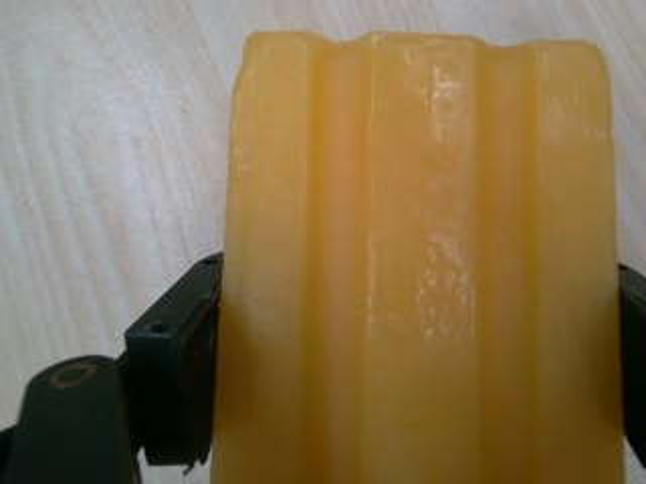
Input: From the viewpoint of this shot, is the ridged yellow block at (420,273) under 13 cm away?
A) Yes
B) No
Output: A) Yes
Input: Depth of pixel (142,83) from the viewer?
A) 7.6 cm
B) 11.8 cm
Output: B) 11.8 cm
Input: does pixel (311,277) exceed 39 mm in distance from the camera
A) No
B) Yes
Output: B) Yes
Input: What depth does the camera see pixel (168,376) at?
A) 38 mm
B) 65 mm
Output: B) 65 mm
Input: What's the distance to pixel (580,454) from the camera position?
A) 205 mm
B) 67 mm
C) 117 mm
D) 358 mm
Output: B) 67 mm
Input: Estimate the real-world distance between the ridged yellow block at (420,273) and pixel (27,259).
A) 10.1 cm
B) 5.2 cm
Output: A) 10.1 cm
